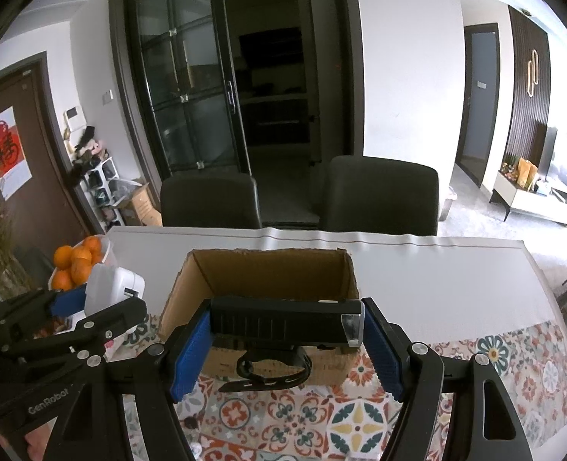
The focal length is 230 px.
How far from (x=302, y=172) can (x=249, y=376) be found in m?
2.457

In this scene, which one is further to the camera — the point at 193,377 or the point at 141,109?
the point at 141,109

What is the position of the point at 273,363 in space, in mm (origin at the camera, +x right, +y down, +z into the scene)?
(-11, 141, 220)

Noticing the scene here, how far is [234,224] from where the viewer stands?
0.663 m

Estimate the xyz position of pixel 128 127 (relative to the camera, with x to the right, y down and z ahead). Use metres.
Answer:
(-1.126, -0.768, 1.316)

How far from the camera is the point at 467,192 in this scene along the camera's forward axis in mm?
2066

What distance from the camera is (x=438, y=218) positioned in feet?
2.075

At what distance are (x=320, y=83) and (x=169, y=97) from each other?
100.1 cm

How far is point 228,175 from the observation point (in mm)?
649

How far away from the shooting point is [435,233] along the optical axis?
0.644m

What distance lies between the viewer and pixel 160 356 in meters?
0.067

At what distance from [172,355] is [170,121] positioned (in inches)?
68.50

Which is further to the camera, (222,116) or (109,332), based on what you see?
(222,116)

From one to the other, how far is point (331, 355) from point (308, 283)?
0.159 meters

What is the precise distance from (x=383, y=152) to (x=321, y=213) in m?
0.728

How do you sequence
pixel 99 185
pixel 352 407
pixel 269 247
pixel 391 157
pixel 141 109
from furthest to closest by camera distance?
pixel 99 185, pixel 141 109, pixel 391 157, pixel 269 247, pixel 352 407

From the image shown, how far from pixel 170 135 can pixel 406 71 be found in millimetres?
1572

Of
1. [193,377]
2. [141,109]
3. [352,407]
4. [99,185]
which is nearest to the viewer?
[193,377]

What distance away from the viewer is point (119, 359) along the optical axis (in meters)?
0.335

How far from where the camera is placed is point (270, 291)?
37.6 centimetres

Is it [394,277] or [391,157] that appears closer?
[394,277]

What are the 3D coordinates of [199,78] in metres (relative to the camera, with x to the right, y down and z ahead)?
(-0.530, -0.964, 1.188)

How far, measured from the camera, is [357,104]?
1.057 meters
